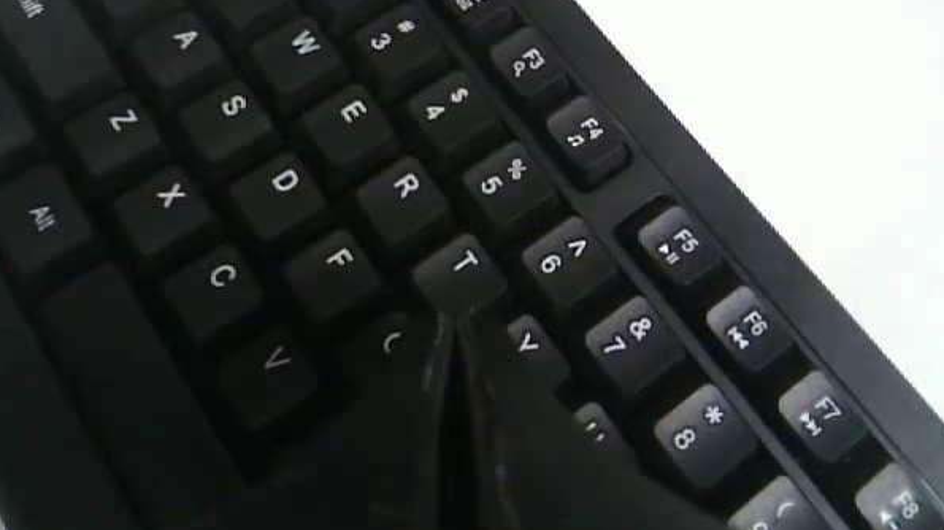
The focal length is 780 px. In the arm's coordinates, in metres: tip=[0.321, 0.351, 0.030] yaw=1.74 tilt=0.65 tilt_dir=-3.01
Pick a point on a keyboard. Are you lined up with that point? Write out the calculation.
Keyboard: pixel (176, 127)
Going straight down, the gripper lands at: (446, 411)
Error right in the image ≈ -0.053 m
Error up in the image ≈ 0.053 m
Image right, in the arm's axes = (cos(yaw), sin(yaw)) = (cos(1.74), sin(1.74)) = (-0.168, 0.986)
Image up, in the arm's axes = (-sin(yaw), cos(yaw)) = (-0.986, -0.168)
Move = error right · image right + error up · image up = -0.053 · (-0.168, 0.986) + 0.053 · (-0.986, -0.168) = (-0.043, -0.061) m
Goal = tip + move = (0.321, 0.351) + (-0.043, -0.061) = (0.278, 0.290) m
Distance to move = √((-0.043)² + (-0.061)²) = 0.075 m
Lined up (within 0.02 m)? 0.075 ≥ 0.02, so no
